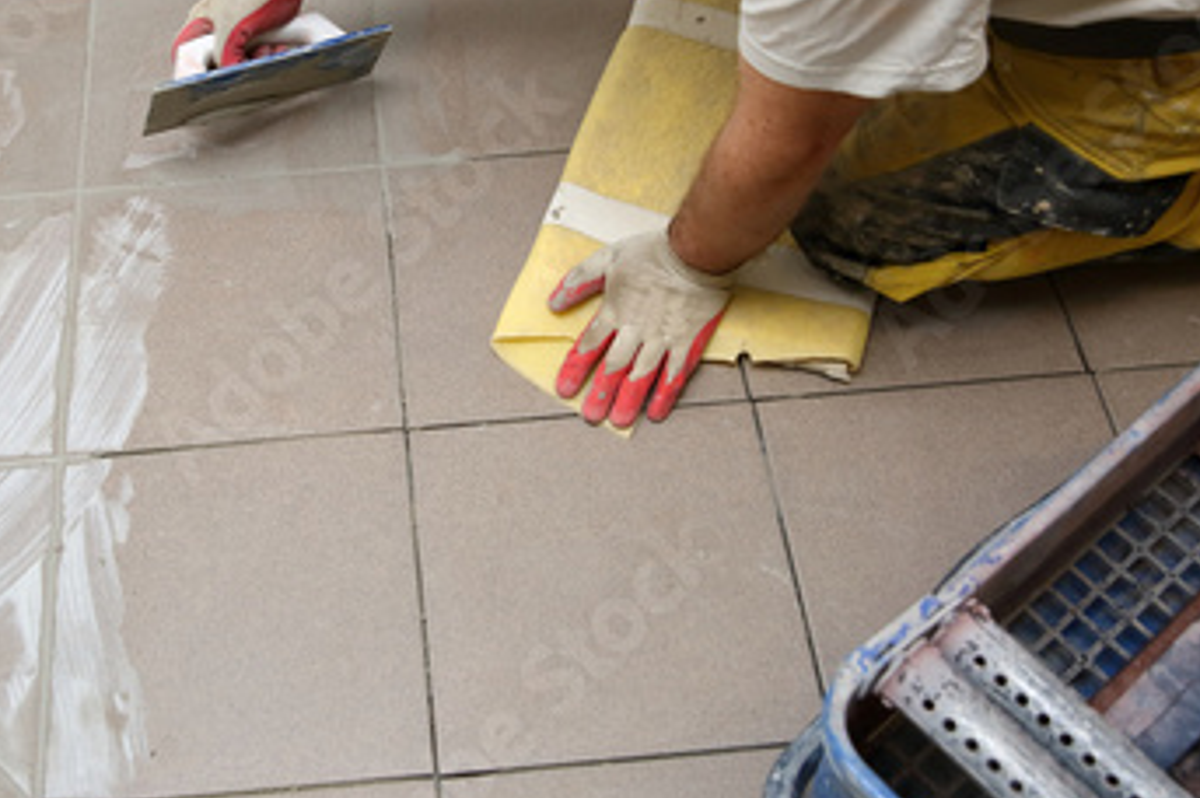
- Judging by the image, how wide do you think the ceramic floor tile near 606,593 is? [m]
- 0.33 m, roughly.
